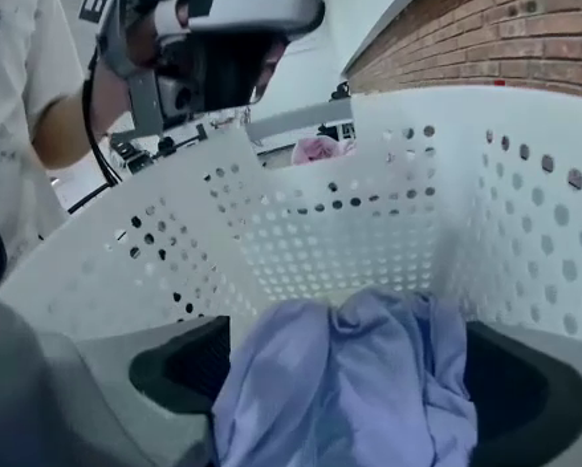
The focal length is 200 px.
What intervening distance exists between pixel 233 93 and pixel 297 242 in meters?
0.135

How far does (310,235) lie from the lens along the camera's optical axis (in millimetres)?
177

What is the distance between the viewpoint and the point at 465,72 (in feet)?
1.433

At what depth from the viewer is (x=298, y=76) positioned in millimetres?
3241

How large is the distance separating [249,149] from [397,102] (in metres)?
0.109

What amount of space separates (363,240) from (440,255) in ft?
0.261

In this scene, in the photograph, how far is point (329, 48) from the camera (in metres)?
2.791

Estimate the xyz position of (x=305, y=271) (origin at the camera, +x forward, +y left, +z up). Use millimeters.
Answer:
(204, -14, -39)

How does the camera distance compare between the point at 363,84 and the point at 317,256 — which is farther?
the point at 363,84

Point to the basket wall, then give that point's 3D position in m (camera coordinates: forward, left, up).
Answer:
[349, 235], at (0.168, -0.050, -0.002)

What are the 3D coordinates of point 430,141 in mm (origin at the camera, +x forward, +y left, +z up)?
(108, -94, 65)

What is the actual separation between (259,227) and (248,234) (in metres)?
0.015

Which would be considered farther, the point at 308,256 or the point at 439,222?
the point at 308,256

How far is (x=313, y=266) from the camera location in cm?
19.8

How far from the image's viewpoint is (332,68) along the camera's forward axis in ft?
9.718

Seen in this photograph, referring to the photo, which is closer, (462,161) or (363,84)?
(462,161)

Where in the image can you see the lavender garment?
[336, 421]

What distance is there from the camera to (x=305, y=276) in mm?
208

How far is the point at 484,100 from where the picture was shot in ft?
0.233
